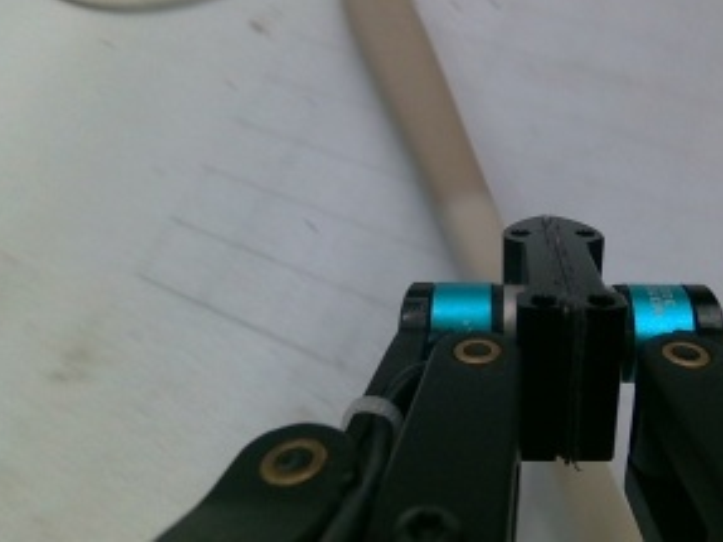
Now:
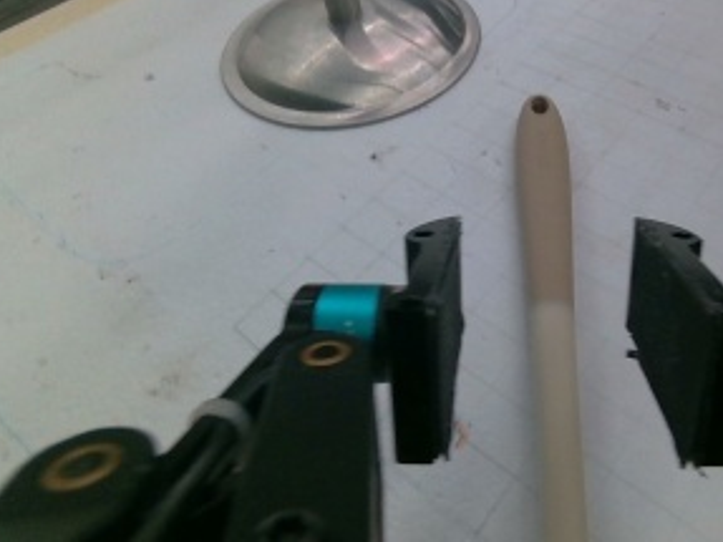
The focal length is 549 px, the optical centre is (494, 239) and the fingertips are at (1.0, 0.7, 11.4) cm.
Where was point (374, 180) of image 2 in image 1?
[266, 54]
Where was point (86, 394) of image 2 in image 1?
out of view
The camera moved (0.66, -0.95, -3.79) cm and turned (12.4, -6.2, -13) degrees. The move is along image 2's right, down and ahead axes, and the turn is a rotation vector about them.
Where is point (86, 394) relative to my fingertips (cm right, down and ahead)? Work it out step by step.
Same point in image 1: out of view, so can't triangulate
Depth ≈ 19.7 cm
Right of the camera ≈ -14.8 cm
Down from the camera ≈ 5.6 cm
Offset = (right, down, depth) − fingertips = (-14.8, 5.6, 19.7) − (1.0, 0.7, 11.4) = (-15.8, 4.9, 8.3) cm
If I closed now, would that point be between the fingertips? no
